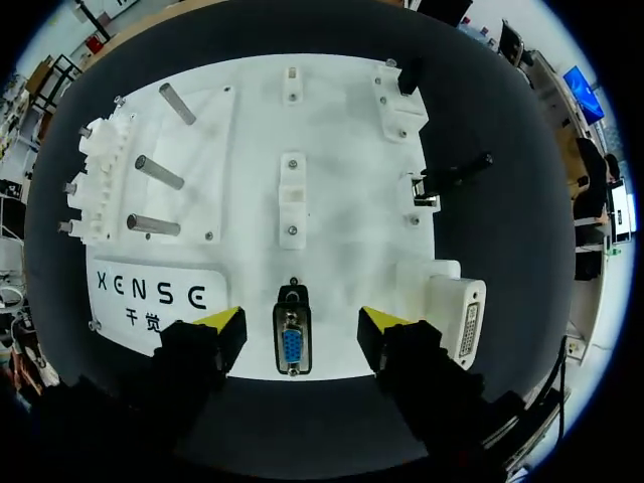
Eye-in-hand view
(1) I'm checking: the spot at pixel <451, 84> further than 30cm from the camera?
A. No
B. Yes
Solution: A. No
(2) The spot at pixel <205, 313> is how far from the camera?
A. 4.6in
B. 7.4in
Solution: A. 4.6in
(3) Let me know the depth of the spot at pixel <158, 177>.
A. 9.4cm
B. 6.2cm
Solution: A. 9.4cm
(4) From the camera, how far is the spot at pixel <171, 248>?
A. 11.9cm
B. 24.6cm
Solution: A. 11.9cm
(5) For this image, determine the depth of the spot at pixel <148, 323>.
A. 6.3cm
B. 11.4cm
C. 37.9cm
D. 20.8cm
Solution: B. 11.4cm
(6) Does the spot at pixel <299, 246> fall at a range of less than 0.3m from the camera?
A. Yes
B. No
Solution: A. Yes
